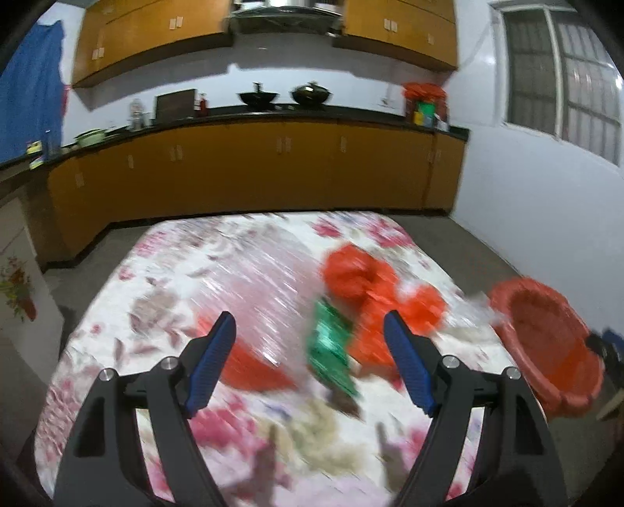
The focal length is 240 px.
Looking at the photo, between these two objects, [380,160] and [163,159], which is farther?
[380,160]

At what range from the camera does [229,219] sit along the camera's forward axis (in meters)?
0.473

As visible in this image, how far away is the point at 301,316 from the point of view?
7.73 inches

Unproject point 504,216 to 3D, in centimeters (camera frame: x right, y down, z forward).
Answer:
(143.6, -28.3, 133.0)

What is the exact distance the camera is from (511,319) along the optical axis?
24.1cm

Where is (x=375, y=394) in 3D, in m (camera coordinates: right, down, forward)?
(0.058, 0.124, 0.181)

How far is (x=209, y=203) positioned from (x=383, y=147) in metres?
1.325

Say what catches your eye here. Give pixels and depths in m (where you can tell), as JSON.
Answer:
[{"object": "basket", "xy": [546, 350]}, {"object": "wrapper", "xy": [329, 350], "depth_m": 0.188}, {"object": "table", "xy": [163, 280], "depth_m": 0.303}]

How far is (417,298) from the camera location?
0.208m

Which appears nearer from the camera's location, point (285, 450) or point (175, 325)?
point (285, 450)

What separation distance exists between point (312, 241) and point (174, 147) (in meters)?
1.495

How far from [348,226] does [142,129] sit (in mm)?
1698

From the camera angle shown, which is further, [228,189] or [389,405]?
[228,189]

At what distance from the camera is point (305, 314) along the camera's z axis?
0.201m

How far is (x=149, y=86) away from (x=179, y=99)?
0.409 metres

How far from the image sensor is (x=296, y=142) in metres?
1.474

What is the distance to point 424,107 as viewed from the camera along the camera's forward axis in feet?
5.608

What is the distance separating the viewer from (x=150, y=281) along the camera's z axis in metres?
0.298
